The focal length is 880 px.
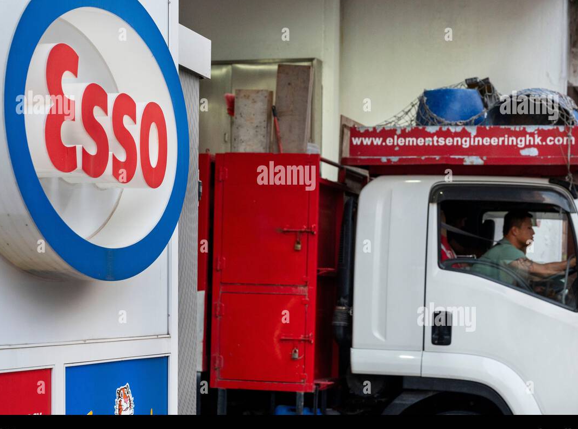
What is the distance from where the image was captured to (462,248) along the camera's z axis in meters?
6.09

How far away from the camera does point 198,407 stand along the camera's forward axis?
20.6 feet

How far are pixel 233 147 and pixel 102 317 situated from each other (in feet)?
13.8

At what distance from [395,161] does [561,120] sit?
116 cm

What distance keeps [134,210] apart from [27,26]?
78 centimetres

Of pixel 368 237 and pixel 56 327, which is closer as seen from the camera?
pixel 56 327

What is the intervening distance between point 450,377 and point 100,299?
3.62 metres

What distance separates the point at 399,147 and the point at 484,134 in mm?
590

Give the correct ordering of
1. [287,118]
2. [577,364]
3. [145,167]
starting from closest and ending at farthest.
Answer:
[145,167], [577,364], [287,118]

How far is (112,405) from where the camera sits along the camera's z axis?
291 centimetres

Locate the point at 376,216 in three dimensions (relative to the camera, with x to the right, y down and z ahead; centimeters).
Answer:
(61, 2, 621)

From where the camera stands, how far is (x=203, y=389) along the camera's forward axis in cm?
631

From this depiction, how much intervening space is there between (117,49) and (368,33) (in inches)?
329

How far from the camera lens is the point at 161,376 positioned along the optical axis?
3.26m

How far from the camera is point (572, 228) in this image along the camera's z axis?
19.3 feet

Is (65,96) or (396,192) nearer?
(65,96)

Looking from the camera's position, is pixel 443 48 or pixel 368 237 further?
pixel 443 48

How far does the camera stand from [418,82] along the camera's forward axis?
1059 centimetres

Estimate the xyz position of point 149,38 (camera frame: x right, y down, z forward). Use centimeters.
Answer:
(-45, -57, 285)

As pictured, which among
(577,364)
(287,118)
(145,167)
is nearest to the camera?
(145,167)

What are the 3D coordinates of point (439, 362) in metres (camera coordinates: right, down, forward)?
(1.01, 0.99, 5.93)

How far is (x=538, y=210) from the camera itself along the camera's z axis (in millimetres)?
6049

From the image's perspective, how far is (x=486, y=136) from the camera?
6059mm
